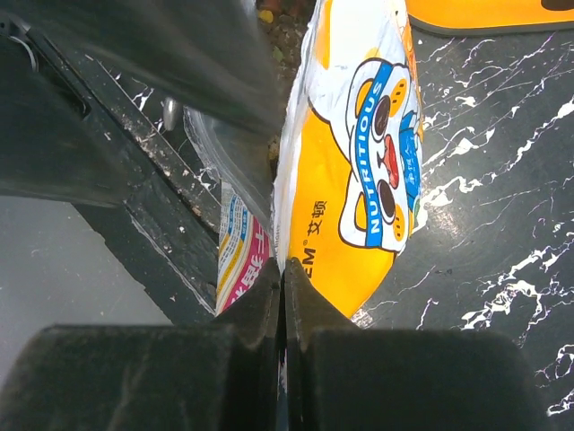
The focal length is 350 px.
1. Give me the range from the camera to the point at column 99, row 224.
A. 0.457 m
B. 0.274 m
A
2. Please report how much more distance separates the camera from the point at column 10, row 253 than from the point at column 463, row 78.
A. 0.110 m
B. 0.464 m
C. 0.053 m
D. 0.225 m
A
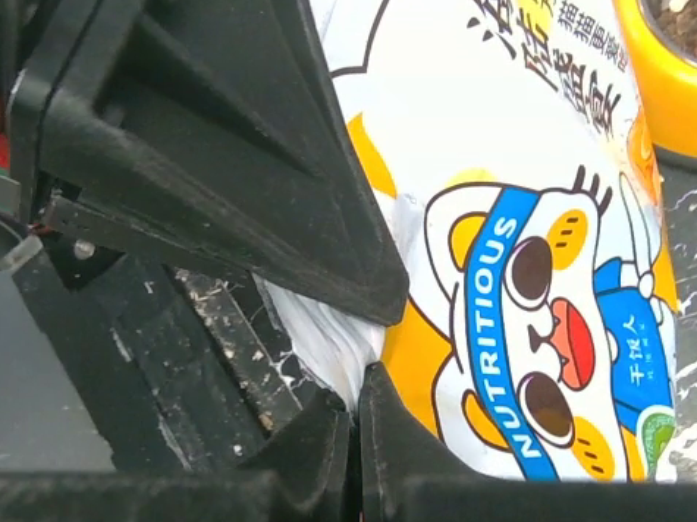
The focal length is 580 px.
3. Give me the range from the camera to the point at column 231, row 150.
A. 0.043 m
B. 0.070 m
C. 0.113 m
C
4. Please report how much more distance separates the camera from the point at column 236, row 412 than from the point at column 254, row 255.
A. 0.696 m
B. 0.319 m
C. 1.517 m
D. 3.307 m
B
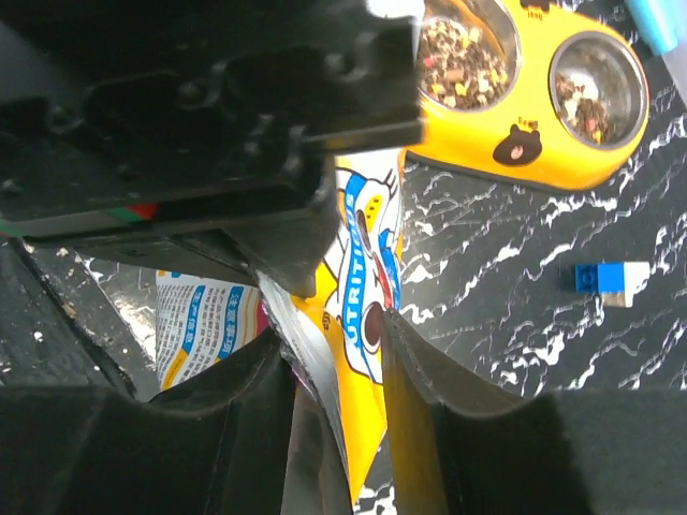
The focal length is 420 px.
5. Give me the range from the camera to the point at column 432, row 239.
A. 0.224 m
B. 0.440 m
B
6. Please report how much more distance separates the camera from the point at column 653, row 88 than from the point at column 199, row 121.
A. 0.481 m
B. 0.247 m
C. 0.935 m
A
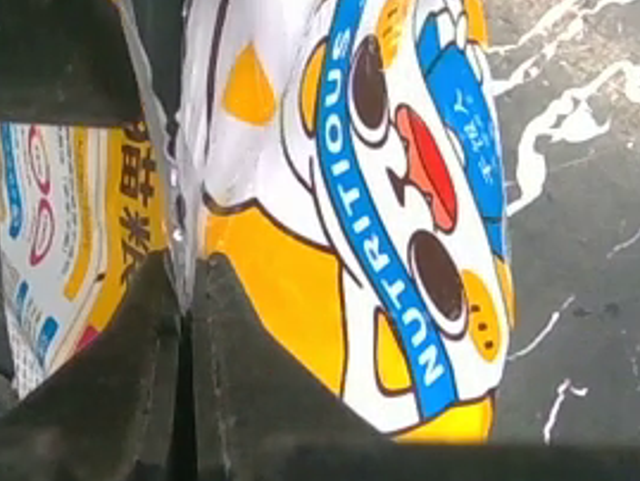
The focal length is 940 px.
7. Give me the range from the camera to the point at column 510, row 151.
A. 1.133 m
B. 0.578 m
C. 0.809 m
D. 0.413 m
D
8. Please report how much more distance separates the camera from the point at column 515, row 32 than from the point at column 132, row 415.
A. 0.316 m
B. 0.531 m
A
